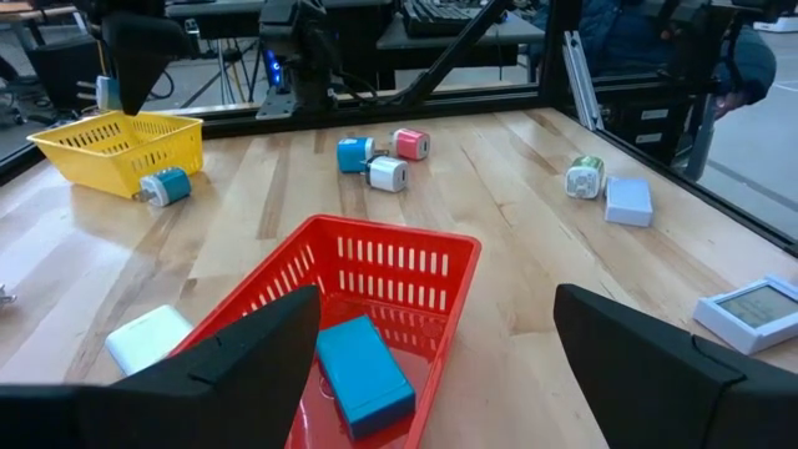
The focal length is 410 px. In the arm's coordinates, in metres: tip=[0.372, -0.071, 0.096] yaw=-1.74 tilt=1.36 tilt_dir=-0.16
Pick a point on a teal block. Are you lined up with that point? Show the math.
Teal block: pixel (364, 373)
Spot straight below the gripper: (437, 424)
Error right in the picture ≈ -0.034 m
Error up in the picture ≈ 0.052 m
Picture right, in the arm's axes = (cos(yaw), sin(yaw)) = (cos(-1.74), sin(-1.74)) = (-0.168, -0.986)
Picture up, in the arm's axes = (-sin(yaw), cos(yaw)) = (0.986, -0.168)
Move = error right × picture right + error up × picture up = -0.034 × (-0.168, -0.986) + 0.052 × (0.986, -0.168) = (0.057, 0.025) m
Goal = tip + move = (0.372, -0.071) + (0.057, 0.025) = (0.429, -0.046) m
Distance to move = √(0.057² + 0.025²) = 0.062 m
Lined up (within 0.02 m)? 0.062 ≥ 0.02, so no
